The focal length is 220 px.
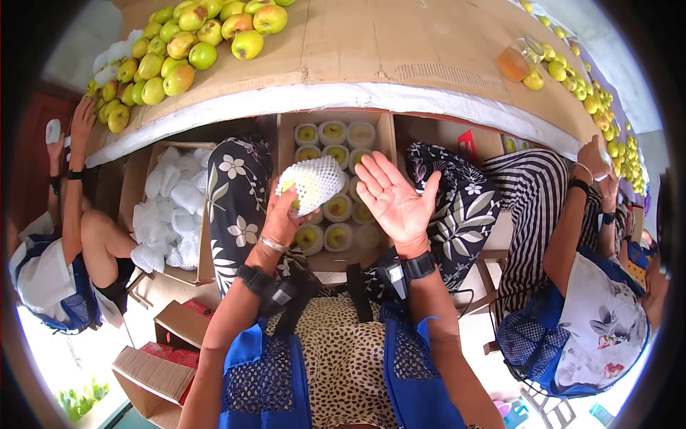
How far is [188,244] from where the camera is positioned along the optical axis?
1.624 ft

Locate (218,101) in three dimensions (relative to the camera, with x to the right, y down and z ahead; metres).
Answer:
(-0.216, -0.212, 0.299)

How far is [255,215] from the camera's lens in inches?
13.21

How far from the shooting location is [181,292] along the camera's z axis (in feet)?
2.461

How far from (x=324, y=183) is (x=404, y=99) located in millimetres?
187

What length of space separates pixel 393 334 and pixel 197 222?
23.61 inches

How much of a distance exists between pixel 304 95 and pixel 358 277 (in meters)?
0.343

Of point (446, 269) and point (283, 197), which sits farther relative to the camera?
point (446, 269)

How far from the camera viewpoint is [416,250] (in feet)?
1.070

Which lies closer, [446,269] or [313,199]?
[313,199]

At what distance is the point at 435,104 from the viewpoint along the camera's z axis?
29.8 cm

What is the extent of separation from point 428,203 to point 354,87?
213 millimetres

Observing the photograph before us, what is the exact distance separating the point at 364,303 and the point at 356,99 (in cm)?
34.4

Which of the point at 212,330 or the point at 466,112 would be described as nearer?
the point at 212,330

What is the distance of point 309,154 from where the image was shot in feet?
1.978

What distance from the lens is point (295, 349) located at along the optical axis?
21.6 cm

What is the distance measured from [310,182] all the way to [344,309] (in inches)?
7.79

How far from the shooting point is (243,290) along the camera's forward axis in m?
0.291

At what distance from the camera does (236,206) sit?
30.6 cm

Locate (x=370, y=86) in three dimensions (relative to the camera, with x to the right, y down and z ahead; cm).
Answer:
(4.7, -21.6, 30.0)

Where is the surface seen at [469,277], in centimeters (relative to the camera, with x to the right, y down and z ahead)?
(51.3, 22.3, 75.0)
